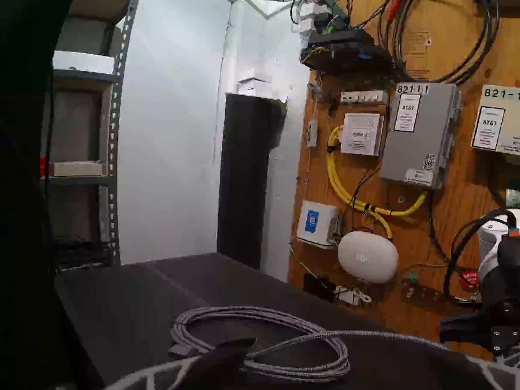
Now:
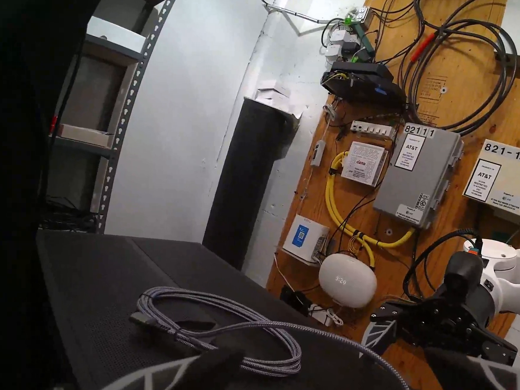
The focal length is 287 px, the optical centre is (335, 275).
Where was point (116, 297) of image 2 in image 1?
[151, 329]
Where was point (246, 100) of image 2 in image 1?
[229, 95]
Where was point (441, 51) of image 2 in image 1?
[417, 4]
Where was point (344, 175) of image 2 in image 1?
[344, 150]
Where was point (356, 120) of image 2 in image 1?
[345, 91]
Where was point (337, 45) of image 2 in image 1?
[309, 19]
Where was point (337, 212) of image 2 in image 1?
[343, 190]
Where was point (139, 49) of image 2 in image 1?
[110, 71]
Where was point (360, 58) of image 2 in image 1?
[335, 27]
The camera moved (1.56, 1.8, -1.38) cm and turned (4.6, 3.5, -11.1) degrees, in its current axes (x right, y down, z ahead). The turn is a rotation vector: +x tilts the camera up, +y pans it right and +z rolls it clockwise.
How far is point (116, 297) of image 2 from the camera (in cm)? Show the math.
Same point in image 1: (151, 329)
Lens distortion: too large to triangulate
Depth ~ 31.6 cm
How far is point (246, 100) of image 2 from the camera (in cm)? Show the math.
Same point in image 1: (229, 95)
Lens distortion: too large to triangulate
Depth ~ 145.7 cm
